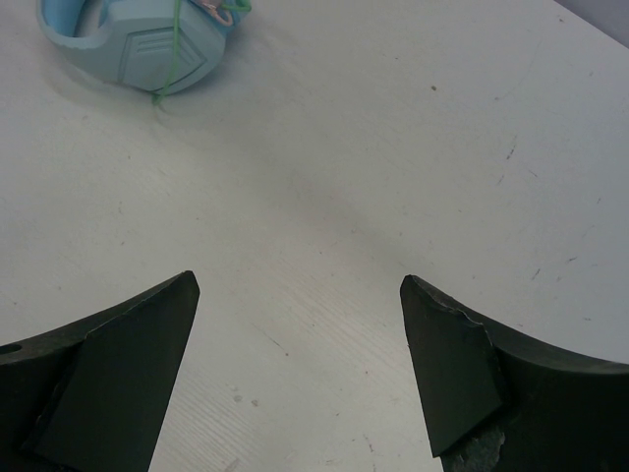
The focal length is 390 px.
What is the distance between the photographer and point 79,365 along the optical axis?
0.075 meters

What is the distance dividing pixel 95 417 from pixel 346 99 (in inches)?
15.74

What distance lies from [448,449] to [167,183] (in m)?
0.352

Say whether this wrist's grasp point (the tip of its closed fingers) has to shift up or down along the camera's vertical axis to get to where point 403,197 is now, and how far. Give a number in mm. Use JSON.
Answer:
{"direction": "up", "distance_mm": 62}

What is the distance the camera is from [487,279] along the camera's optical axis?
37.7 cm

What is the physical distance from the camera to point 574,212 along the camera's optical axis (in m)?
0.404

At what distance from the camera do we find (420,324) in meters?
0.126

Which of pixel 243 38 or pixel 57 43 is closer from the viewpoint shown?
pixel 57 43

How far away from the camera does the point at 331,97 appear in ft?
1.380

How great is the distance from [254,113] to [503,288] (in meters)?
0.311

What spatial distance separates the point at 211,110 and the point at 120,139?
0.097 metres

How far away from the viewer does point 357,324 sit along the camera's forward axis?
356 millimetres

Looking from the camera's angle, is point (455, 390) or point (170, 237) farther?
point (170, 237)

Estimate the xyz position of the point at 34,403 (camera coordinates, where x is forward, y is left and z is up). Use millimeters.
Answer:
(63, 47, -27)

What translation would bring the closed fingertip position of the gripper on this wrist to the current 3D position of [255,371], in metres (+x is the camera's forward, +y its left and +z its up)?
(0.188, 0.046, -0.097)

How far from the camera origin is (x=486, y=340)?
83mm

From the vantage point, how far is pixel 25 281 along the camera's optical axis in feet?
1.131

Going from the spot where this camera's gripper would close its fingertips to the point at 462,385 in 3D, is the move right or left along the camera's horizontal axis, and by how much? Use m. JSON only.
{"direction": "right", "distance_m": 0.041}

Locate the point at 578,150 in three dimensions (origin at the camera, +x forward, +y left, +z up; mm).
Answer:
(425, -295, 102)

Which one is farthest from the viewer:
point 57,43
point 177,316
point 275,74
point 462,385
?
point 275,74

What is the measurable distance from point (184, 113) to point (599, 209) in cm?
45.3

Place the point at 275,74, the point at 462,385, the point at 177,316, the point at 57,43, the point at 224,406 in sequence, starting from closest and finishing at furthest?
the point at 462,385 → the point at 177,316 → the point at 224,406 → the point at 57,43 → the point at 275,74

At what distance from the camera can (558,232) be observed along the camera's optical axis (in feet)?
1.300

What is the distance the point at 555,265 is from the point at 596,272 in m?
0.043

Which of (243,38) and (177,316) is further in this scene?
(243,38)

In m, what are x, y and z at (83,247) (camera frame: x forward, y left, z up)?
(0.357, 0.217, -0.005)

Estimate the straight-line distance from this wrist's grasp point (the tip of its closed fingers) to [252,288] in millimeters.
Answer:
216
